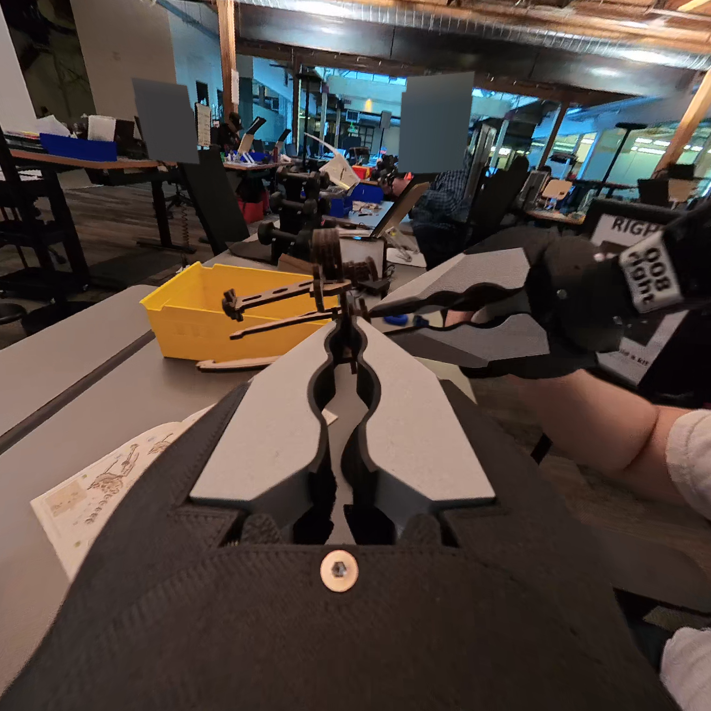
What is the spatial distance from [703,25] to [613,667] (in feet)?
23.302

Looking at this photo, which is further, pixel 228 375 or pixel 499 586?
pixel 228 375

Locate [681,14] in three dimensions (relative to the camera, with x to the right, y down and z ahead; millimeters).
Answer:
(3955, -4156, 3848)

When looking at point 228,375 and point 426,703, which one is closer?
point 426,703

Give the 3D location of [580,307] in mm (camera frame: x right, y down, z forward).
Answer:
(132, -29, 189)

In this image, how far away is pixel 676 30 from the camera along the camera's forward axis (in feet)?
13.083

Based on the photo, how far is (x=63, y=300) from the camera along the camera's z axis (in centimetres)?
165.0

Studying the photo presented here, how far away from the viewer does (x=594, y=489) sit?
1357 mm

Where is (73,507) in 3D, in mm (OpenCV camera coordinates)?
(-271, 144, 302)

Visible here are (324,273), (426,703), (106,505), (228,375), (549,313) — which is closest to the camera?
(426,703)

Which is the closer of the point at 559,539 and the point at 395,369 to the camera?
the point at 559,539

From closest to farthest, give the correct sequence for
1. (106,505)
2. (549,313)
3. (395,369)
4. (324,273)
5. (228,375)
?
(395,369)
(324,273)
(549,313)
(106,505)
(228,375)

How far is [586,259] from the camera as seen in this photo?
196 millimetres

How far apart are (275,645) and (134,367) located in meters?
0.560

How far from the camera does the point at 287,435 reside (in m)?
0.078

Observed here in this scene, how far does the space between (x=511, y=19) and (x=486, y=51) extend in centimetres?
51.8

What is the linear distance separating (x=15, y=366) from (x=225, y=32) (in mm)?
6698

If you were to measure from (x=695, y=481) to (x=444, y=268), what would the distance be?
344 millimetres

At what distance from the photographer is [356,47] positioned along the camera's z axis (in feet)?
15.871

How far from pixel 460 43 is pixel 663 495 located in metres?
6.565

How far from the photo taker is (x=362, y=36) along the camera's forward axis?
15.596 ft

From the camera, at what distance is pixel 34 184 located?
167.1 centimetres

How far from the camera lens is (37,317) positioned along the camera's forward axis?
1669mm
